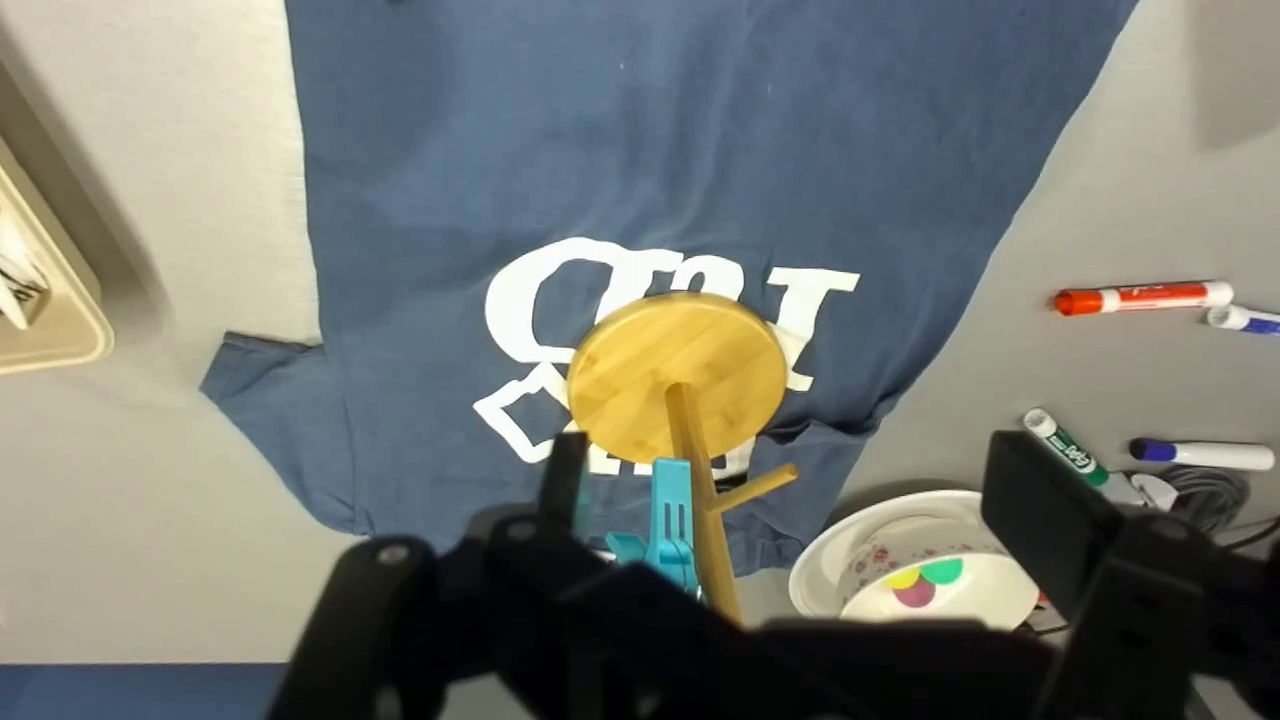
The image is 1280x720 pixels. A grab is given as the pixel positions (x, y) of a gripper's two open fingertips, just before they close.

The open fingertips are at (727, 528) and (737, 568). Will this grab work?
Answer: Yes

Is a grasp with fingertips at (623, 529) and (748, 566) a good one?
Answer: Yes

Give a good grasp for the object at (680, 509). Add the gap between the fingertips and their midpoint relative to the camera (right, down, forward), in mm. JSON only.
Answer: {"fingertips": [[635, 531], [750, 541]], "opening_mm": 66, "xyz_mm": [28, 98, 408]}

